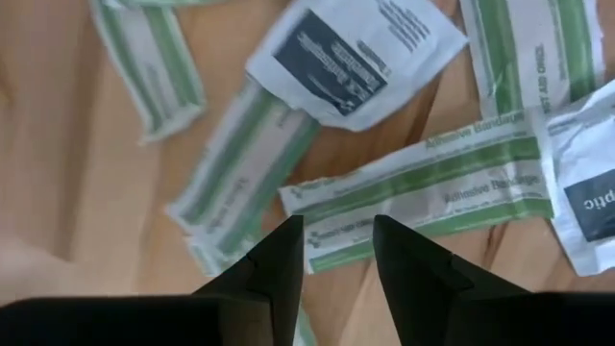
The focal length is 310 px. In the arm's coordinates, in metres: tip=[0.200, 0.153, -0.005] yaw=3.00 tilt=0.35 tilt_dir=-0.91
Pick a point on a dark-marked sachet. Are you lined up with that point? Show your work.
Dark-marked sachet: at (356, 59)
Where the gripper would land: (347, 220)
Error right in the image ≈ 0.003 m
Error up in the image ≈ 0.058 m
Image right, in the arm's axes = (cos(yaw), sin(yaw)) = (cos(3.00), sin(3.00)) = (-0.990, 0.141)
Image up, in the arm's axes = (-sin(yaw), cos(yaw)) = (-0.141, -0.990)
Move = error right · image right + error up · image up = 0.003 · (-0.990, 0.141) + 0.058 · (-0.141, -0.990) = (-0.011, -0.057) m
Target = tip + move = (0.200, 0.153) + (-0.011, -0.057) = (0.189, 0.096) m
Distance to move = √((-0.011)² + (-0.057)²) = 0.058 m
Lined up (within 0.02 m)? 0.058 ≥ 0.02, so no
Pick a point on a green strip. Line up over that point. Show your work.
Green strip: at (422, 196)
Where the gripper would land: (347, 220)
Error right in the image ≈ 0.027 m
Error up in the image ≈ 0.010 m
Image right, in the arm's axes = (cos(yaw), sin(yaw)) = (cos(3.00), sin(3.00)) = (-0.990, 0.141)
Image up, in the arm's axes = (-sin(yaw), cos(yaw)) = (-0.141, -0.990)
Move = error right · image right + error up · image up = 0.027 · (-0.990, 0.141) + 0.010 · (-0.141, -0.990) = (-0.028, -0.006) m
Target = tip + move = (0.200, 0.153) + (-0.028, -0.006) = (0.172, 0.147) m
Distance to move = √((-0.028)² + (-0.006)²) = 0.029 m
Lined up already (within 0.02 m)? 0.029 ≥ 0.02, so no
